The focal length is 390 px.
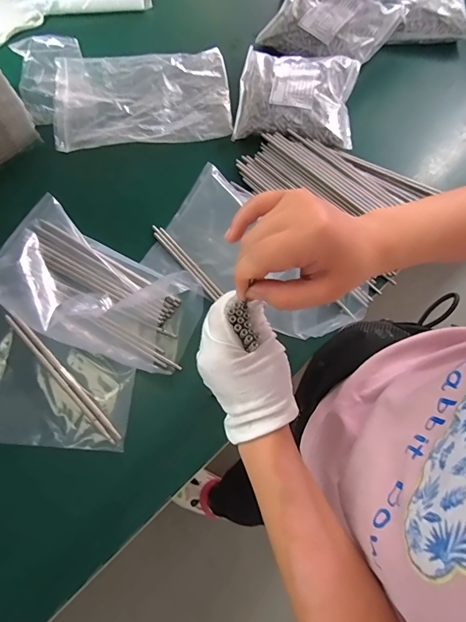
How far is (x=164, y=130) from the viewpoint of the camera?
25.27 inches

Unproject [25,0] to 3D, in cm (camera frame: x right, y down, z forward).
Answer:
(-37.4, -56.0, 70.0)

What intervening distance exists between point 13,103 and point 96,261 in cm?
25.0

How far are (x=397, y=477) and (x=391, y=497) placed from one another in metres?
0.01

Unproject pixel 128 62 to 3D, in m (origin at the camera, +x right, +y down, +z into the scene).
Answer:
(-0.181, -0.430, 0.673)

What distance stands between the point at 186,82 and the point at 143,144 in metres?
0.15

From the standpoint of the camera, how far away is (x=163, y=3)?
0.79 meters

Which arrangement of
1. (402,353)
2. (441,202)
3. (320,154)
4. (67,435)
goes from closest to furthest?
1. (441,202)
2. (402,353)
3. (67,435)
4. (320,154)

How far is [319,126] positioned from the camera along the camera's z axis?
0.62 m

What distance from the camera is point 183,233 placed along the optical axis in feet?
1.94

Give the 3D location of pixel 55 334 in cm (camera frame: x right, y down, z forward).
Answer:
(-23.1, 3.1, 50.4)

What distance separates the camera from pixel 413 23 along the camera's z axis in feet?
2.24

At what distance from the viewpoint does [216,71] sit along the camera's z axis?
0.68 m

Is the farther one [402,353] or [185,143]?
[185,143]

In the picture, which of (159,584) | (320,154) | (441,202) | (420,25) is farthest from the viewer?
(159,584)

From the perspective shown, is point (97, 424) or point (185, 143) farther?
point (185, 143)

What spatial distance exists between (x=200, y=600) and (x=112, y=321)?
2.953 feet

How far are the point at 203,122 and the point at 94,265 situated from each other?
0.30 meters

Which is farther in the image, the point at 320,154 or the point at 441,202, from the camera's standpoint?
the point at 320,154

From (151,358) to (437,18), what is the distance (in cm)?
75.3

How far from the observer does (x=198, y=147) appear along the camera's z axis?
0.63m

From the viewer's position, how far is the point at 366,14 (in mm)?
663

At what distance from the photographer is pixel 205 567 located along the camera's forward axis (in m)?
1.07
